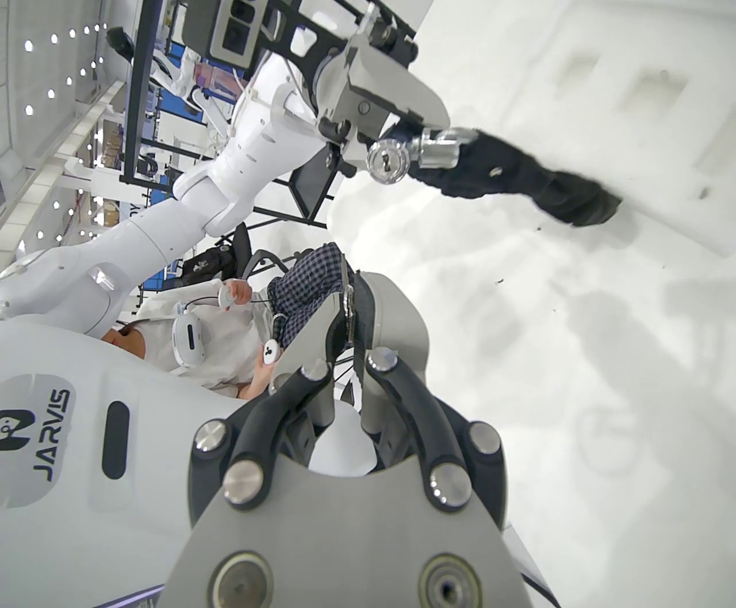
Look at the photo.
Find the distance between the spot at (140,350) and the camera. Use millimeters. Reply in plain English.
The depth of the spot at (140,350) is 751 mm.
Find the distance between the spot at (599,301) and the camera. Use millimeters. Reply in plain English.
The depth of the spot at (599,301) is 299 mm.
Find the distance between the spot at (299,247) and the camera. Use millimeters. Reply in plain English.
The depth of the spot at (299,247) is 2122 mm.
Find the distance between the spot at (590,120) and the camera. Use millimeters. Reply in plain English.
The depth of the spot at (590,120) is 288 mm.
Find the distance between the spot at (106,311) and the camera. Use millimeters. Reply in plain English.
The depth of the spot at (106,311) is 369 mm.
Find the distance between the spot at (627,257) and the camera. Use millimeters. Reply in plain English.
The depth of the spot at (627,257) is 281 mm.
